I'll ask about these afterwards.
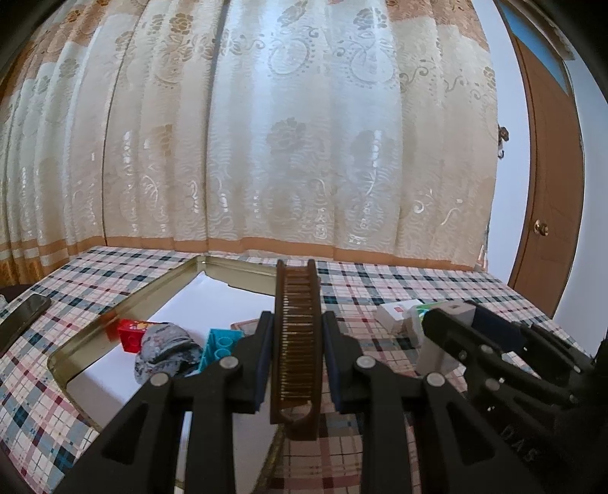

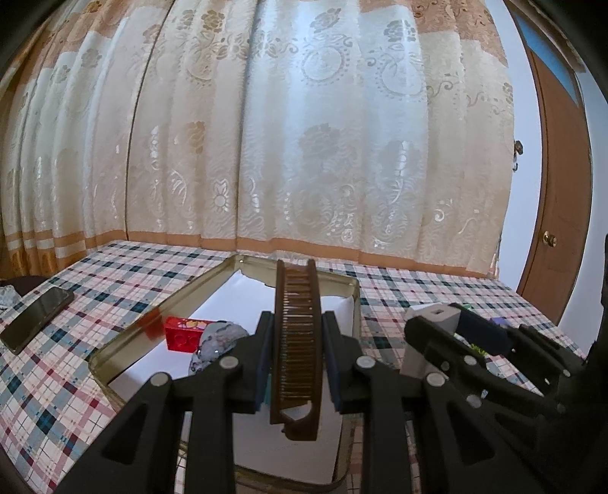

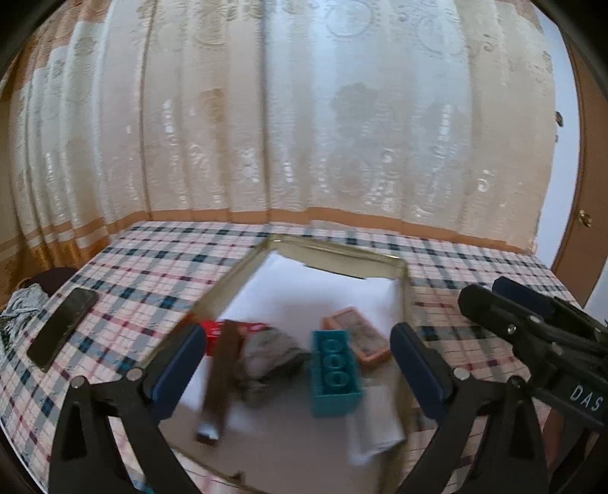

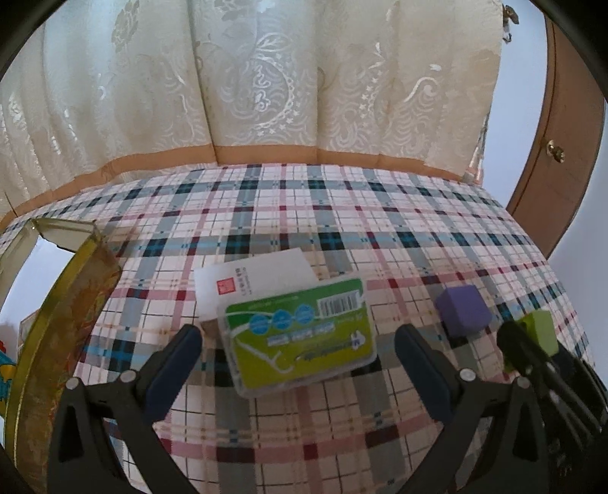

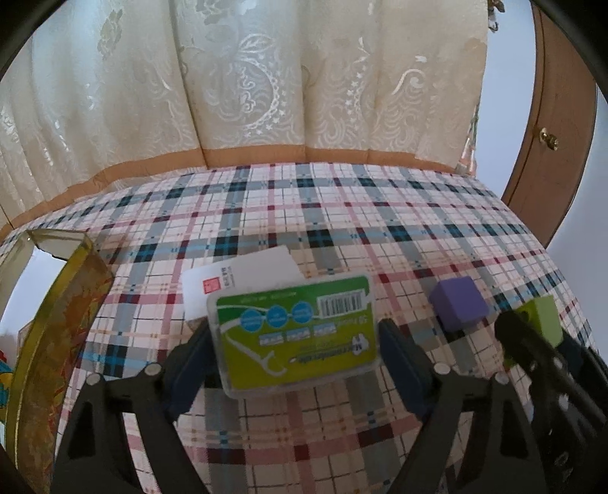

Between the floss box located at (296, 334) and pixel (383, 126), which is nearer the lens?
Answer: the floss box located at (296, 334)
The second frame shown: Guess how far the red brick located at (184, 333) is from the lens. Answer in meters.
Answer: 0.199 m
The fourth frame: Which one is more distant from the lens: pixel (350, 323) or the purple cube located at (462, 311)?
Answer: the purple cube located at (462, 311)
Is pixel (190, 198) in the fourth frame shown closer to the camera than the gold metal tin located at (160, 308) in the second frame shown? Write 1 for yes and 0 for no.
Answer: 0
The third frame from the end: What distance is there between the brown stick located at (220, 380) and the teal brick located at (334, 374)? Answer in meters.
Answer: 0.081 m
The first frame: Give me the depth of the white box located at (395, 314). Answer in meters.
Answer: 0.288 m
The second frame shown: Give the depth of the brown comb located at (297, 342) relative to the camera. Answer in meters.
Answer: 0.105 m
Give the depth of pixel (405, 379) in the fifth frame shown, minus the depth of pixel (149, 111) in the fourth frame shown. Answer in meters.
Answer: -0.151 m
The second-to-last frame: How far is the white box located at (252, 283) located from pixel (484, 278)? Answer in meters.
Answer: 0.234 m
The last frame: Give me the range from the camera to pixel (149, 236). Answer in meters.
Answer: 0.206 m
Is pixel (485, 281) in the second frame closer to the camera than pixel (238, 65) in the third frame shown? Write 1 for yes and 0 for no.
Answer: 0
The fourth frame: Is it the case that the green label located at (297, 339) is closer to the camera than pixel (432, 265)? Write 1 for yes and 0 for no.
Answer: 1
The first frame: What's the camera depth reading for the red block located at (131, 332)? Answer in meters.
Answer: 0.178 m
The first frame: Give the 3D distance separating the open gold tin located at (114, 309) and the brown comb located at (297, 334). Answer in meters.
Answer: 0.207 m
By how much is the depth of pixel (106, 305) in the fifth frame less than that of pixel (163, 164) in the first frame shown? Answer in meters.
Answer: 0.278 m
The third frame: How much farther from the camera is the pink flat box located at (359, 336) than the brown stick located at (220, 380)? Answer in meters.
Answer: 0.072 m
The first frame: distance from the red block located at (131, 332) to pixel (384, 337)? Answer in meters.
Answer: 0.298 m
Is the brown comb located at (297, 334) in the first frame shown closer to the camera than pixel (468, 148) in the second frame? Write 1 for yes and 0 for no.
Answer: 1
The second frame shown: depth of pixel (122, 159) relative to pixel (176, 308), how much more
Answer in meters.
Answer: 0.184 m
